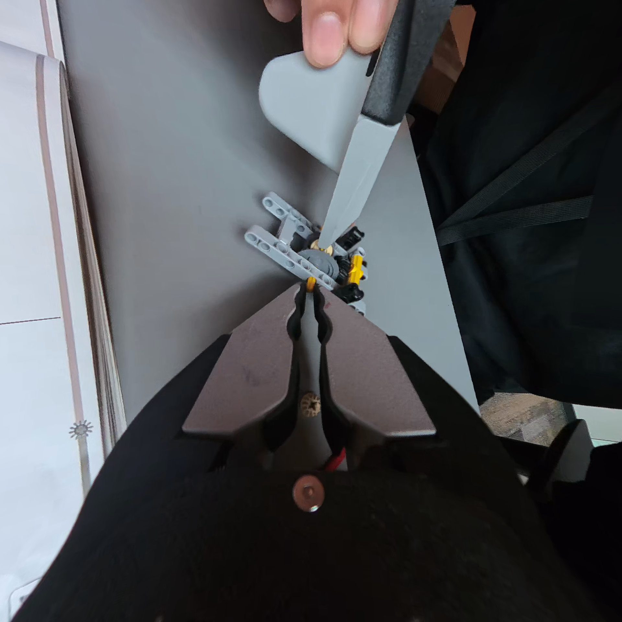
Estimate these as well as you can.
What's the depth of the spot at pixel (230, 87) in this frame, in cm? 17
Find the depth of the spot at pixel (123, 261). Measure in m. 0.12
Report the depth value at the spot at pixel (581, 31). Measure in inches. 7
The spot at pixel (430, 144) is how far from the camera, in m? 0.29
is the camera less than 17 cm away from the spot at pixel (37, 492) Yes.
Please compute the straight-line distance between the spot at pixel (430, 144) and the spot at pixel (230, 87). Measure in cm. 22
